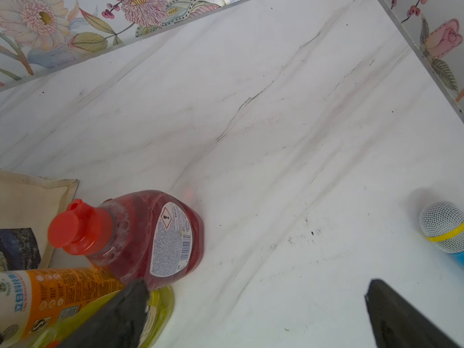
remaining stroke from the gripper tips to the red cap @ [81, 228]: 4.6 cm
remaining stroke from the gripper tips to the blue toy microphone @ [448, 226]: 14.0 cm
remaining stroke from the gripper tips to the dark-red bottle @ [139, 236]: 7.8 cm
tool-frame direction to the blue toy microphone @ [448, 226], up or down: down
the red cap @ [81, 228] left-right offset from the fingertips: left by 10.9 cm
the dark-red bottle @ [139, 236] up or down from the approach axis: down
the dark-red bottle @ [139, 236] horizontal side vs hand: left
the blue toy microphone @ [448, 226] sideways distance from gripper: right by 21.6 cm
